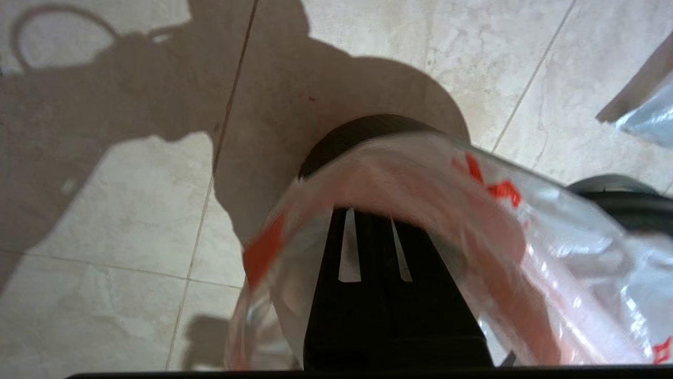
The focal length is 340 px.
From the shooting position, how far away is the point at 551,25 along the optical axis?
36.1cm

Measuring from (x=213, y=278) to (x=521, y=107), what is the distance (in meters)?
0.42

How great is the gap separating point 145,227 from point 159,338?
16.9cm

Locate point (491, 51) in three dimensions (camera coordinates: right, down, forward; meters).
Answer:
(0.165, -0.154, 0.362)

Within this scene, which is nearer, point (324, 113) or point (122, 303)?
point (324, 113)

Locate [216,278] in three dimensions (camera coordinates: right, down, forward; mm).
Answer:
(-150, 103, 424)

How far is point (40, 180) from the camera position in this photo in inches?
13.33

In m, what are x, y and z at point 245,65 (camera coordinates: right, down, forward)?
(-0.089, -0.125, 0.327)

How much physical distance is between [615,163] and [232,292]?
537 millimetres

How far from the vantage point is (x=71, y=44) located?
29.6cm

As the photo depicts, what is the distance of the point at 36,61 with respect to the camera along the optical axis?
0.30 meters

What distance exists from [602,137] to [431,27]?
27.9 cm

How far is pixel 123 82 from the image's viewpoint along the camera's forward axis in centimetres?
31.5

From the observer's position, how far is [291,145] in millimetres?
369

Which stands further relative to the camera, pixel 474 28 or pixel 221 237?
pixel 221 237

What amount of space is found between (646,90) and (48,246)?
72.0 centimetres

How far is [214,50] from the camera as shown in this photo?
0.32 m

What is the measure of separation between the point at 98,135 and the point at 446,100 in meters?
0.36

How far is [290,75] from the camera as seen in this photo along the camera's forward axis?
33.8 cm

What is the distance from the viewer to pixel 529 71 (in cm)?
37.9

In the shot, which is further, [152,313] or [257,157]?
[152,313]
